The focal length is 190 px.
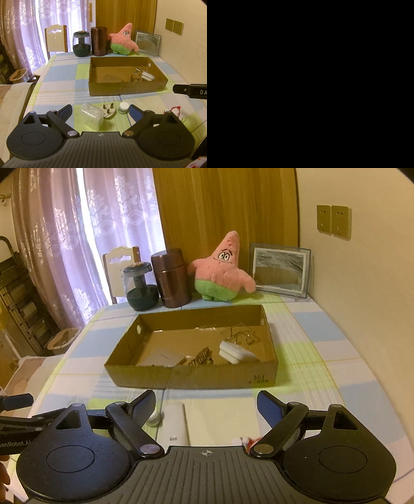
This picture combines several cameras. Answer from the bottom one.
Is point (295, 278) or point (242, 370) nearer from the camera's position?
point (242, 370)

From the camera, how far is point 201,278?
1.957ft

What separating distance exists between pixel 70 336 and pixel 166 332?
177.7 centimetres

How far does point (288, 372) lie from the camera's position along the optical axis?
1.195 feet

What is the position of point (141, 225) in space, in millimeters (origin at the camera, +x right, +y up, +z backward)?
(-514, 957, -1242)

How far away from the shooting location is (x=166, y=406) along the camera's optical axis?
331 millimetres

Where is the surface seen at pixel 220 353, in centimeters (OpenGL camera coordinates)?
(2.7, -1.2, -37.7)

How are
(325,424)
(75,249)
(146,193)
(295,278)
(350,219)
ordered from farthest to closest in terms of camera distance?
1. (75,249)
2. (146,193)
3. (295,278)
4. (350,219)
5. (325,424)

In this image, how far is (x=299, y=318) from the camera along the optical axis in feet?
1.662

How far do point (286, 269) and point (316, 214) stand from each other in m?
0.223

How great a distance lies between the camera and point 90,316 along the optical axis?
1.678 metres

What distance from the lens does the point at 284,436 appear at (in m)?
0.064

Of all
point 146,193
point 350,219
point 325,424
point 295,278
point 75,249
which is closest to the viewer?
point 325,424

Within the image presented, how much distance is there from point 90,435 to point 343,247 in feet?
1.868

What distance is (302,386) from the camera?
333 mm

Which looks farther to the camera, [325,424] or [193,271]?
[193,271]

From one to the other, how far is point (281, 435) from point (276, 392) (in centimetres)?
28.9

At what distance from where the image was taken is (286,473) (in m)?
0.045

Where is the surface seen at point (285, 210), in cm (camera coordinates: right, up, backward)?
(27.9, 49.0, -52.1)

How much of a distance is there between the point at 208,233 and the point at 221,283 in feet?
0.678

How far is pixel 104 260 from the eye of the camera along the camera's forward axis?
4.046 ft

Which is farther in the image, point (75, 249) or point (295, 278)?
point (75, 249)

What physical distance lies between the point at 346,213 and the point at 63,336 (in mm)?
2347
